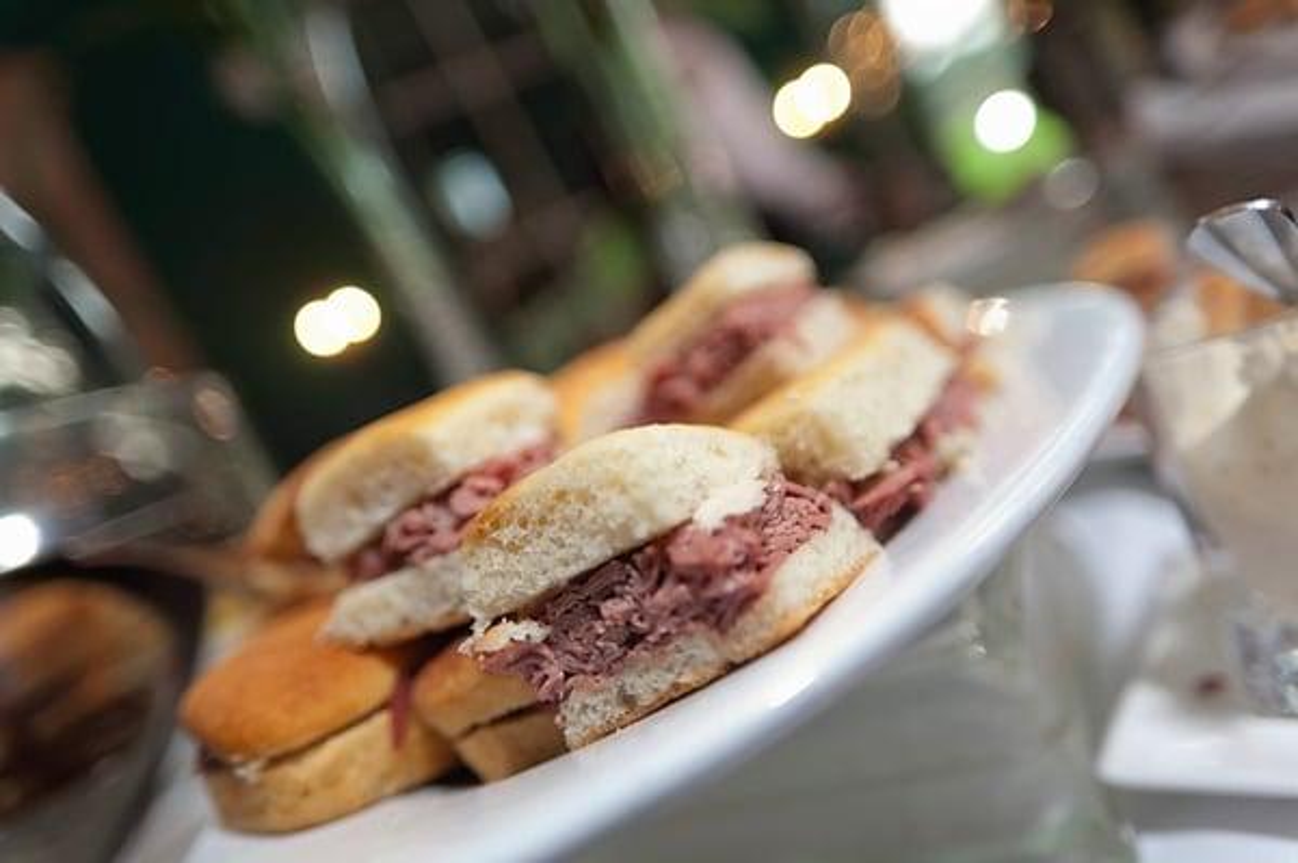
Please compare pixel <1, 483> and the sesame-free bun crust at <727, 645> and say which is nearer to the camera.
The sesame-free bun crust at <727, 645>.
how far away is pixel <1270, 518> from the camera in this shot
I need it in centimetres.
About 42.7 cm.
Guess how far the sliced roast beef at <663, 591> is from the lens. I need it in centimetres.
About 36.4 cm.
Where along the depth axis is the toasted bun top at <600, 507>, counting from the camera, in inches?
About 14.4 in.
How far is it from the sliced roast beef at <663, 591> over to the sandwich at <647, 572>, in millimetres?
About 6 mm.
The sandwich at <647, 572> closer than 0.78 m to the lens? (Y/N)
Y.
